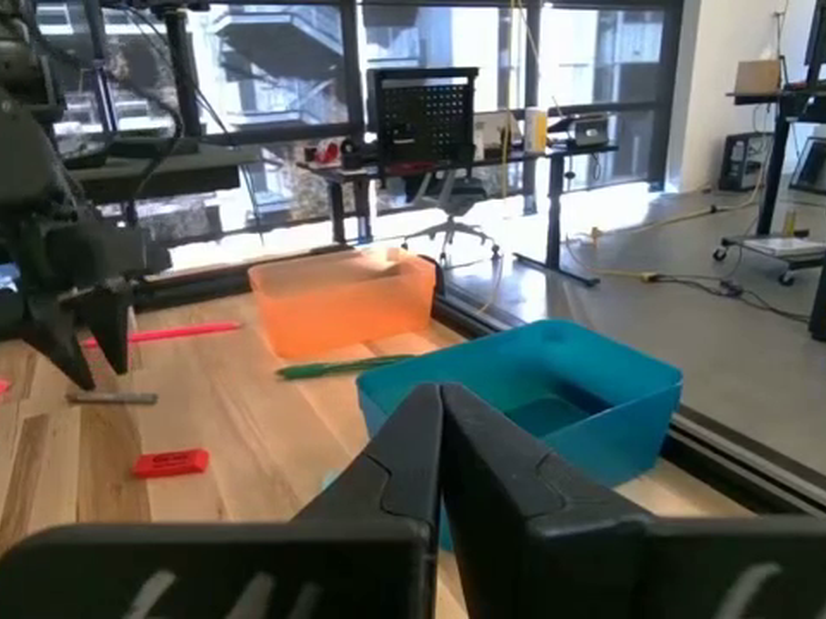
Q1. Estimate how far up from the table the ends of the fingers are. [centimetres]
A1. 18.5

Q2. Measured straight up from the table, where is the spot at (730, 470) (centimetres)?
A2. 2.0

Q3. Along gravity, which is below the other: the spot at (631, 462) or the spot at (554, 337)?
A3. spot at (631, 462)

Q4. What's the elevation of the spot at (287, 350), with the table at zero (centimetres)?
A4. 0.0

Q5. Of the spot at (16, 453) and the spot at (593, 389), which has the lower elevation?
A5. spot at (16, 453)

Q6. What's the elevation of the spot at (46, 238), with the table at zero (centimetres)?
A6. 15.2

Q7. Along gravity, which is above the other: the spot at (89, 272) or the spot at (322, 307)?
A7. spot at (89, 272)

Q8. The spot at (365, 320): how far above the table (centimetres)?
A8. 1.9

